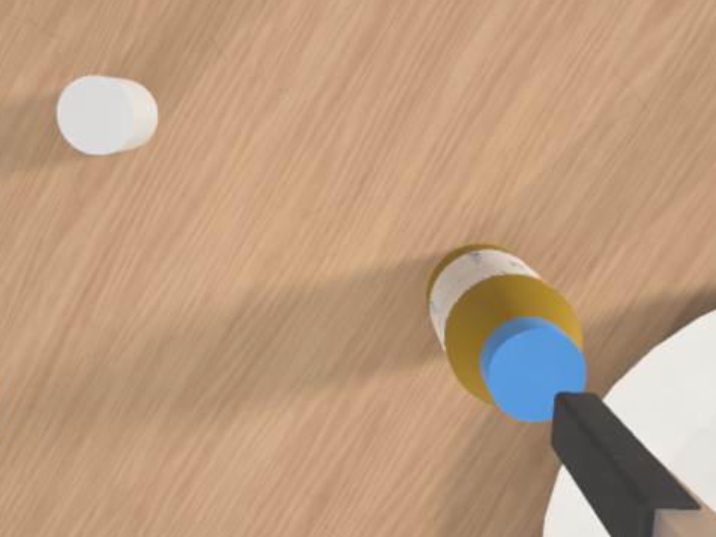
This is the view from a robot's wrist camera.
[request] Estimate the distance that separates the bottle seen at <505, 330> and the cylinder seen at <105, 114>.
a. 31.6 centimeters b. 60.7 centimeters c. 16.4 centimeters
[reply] c
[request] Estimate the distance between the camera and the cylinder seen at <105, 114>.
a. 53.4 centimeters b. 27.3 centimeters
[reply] b
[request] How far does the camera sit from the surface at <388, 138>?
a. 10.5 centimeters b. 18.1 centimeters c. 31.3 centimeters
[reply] c
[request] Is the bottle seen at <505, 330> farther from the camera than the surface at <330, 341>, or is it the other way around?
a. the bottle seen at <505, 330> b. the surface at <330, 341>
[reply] b
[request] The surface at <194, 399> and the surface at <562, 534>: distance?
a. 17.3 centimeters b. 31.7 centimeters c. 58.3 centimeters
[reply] a
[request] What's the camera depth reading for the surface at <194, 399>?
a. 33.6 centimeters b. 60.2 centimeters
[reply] a
